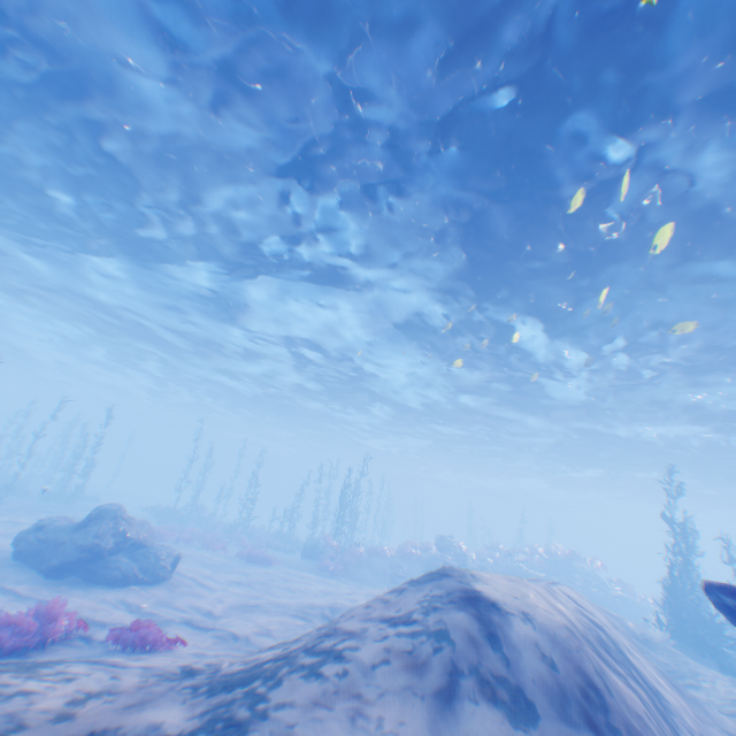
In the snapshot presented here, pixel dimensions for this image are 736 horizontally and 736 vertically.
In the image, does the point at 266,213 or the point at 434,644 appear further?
the point at 266,213

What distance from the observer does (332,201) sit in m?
11.8

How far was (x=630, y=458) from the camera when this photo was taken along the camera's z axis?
1252 inches

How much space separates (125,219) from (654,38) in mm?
17061

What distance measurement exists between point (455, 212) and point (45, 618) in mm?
14174

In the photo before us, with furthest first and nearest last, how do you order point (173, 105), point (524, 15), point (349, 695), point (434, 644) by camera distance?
point (173, 105), point (524, 15), point (434, 644), point (349, 695)

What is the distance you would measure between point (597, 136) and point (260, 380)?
2905 cm

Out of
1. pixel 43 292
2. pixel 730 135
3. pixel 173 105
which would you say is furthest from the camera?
pixel 43 292

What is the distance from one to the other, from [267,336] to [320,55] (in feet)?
54.8

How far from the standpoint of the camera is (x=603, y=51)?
22.9 feet

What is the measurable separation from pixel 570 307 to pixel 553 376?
6903 millimetres

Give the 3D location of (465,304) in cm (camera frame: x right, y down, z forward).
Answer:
(411, -270, 1555)

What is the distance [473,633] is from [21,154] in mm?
18758

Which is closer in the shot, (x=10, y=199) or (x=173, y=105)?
(x=173, y=105)

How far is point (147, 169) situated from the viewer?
1213cm

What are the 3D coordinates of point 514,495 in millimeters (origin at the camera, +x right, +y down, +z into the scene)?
(28214, 24452, 70812)

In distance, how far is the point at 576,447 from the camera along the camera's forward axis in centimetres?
3222

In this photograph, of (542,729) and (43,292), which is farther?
(43,292)

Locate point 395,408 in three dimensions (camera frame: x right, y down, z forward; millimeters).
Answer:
(2380, 3595, 32406)

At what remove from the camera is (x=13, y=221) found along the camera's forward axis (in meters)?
16.7

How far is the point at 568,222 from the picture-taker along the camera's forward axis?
1071 centimetres

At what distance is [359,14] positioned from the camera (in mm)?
7219

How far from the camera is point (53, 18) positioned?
8430 mm
